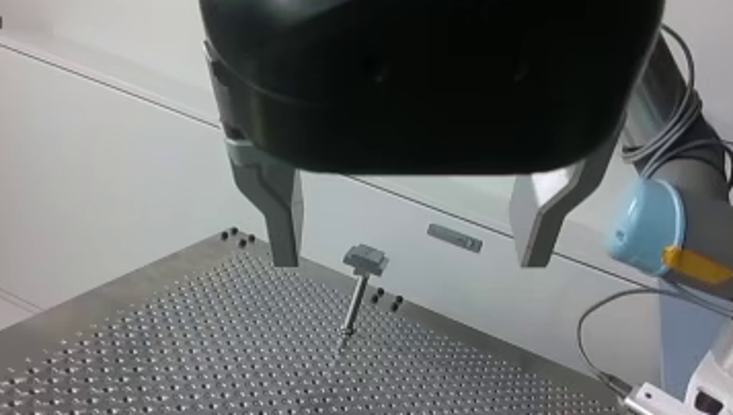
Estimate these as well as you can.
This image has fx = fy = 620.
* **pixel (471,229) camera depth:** 131 centimetres
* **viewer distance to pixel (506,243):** 129 centimetres
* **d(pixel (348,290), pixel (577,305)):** 63 centimetres
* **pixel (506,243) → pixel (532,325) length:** 19 centimetres
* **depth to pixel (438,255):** 134 centimetres
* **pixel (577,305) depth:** 128 centimetres
